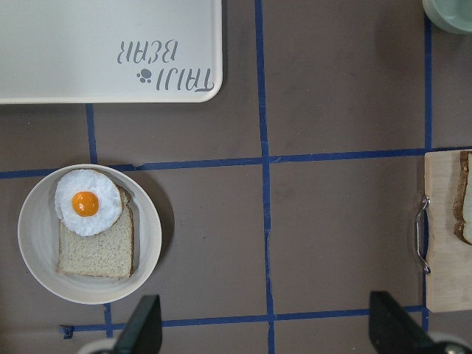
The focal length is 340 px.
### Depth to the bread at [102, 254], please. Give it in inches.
Estimated at 19.3 in.

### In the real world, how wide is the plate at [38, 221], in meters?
roughly 0.199 m

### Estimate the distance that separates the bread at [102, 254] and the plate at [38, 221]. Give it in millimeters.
Roughly 103 mm in a straight line.

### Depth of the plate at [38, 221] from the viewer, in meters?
Maybe 0.490 m.

